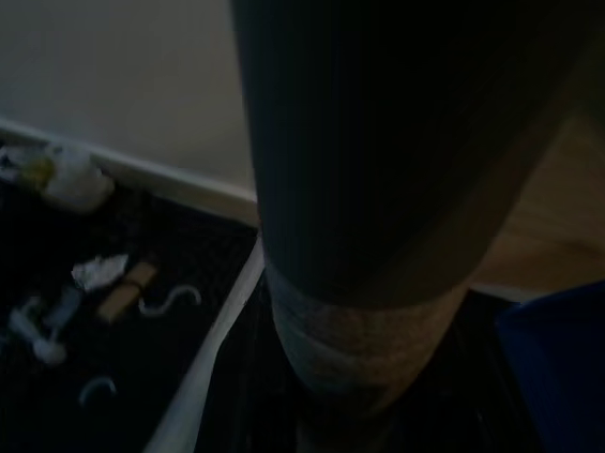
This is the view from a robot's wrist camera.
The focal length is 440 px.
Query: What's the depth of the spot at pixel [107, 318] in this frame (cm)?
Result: That's 81.5cm.
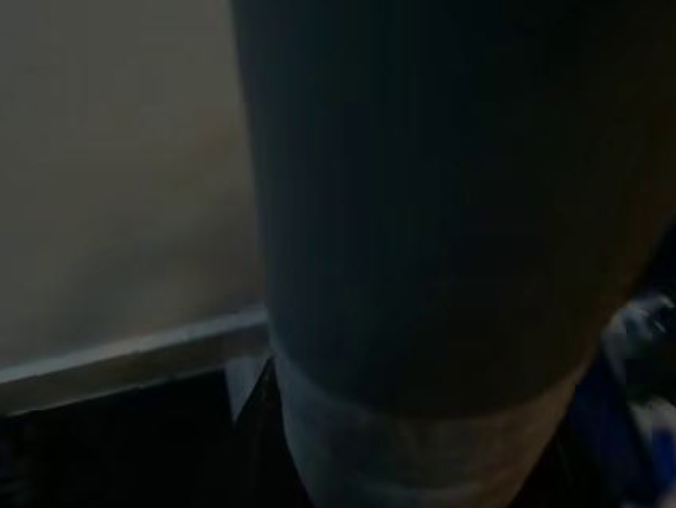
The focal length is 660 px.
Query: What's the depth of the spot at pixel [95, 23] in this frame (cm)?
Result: That's 40.1cm.
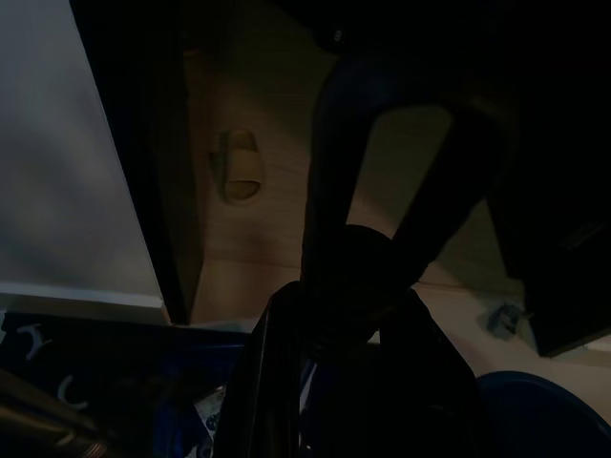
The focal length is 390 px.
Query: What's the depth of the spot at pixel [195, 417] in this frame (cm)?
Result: That's 62.5cm.
